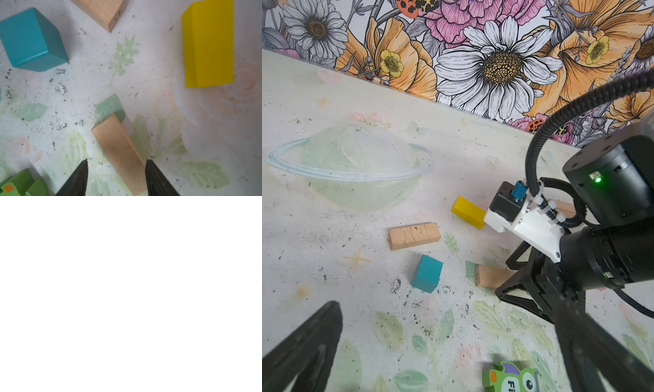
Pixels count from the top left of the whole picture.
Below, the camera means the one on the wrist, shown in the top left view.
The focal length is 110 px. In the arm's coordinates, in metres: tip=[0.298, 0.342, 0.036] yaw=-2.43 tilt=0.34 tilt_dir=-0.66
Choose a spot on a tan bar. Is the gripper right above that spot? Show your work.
Tan bar: pixel (119, 149)
Going straight down, the gripper lands at: (116, 160)
Error right in the image ≈ 0.004 m
Error up in the image ≈ 0.010 m
Image right, in the arm's axes = (cos(yaw), sin(yaw)) = (cos(-2.43), sin(-2.43)) = (-0.757, -0.653)
Image up, in the arm's axes = (-sin(yaw), cos(yaw)) = (0.653, -0.757)
Move = error right × image right + error up × image up = 0.004 × (-0.757, -0.653) + 0.010 × (0.653, -0.757) = (0.004, -0.010) m
Goal = tip + move = (0.298, 0.342) + (0.004, -0.010) = (0.302, 0.332) m
Length of the move = √(0.004² + (-0.010)²) = 0.011 m
Lined up (within 0.02 m)? 0.011 < 0.02, so yes
